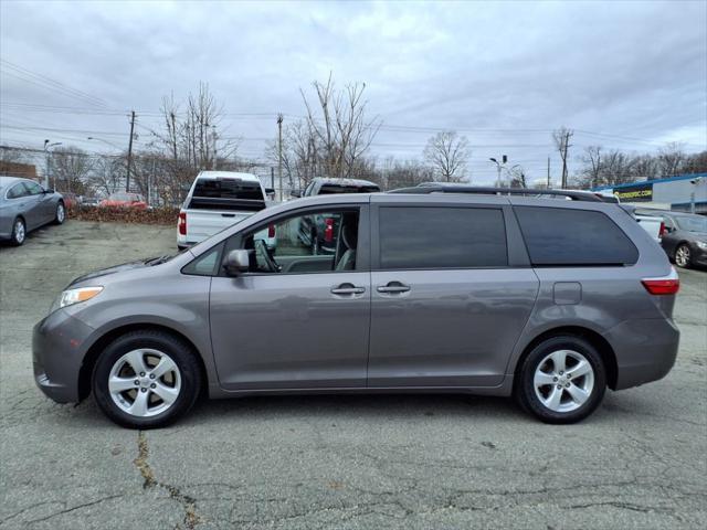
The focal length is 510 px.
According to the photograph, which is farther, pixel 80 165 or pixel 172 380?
pixel 80 165

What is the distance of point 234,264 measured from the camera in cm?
364

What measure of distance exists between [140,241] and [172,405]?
34.8 feet

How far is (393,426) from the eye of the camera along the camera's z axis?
3.86 metres

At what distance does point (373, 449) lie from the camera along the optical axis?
347 cm

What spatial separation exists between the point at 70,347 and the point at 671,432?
15.0ft

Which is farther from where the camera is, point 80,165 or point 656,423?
point 80,165

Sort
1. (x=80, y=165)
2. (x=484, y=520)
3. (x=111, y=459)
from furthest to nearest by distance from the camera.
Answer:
1. (x=80, y=165)
2. (x=111, y=459)
3. (x=484, y=520)

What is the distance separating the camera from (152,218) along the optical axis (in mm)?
16125

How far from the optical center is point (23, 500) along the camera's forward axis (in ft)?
9.11

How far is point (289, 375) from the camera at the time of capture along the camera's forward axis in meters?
3.79

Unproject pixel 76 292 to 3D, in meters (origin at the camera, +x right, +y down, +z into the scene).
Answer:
(-2.05, 0.20, 3.74)

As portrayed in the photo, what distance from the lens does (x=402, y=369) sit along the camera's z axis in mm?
3865

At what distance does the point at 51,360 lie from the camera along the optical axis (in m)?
3.65

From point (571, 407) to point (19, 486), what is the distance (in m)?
3.80

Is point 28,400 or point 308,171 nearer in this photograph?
point 28,400

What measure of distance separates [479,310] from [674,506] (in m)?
1.65

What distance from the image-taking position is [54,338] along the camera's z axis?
11.9 ft

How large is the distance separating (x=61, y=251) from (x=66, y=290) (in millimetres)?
8823

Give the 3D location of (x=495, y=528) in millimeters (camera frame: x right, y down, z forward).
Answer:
(744, 1381, 2652)

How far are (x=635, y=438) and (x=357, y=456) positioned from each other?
2.13 meters

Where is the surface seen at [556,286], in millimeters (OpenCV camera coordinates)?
(1571, 167, 3922)

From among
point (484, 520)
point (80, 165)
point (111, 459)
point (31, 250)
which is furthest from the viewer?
point (80, 165)
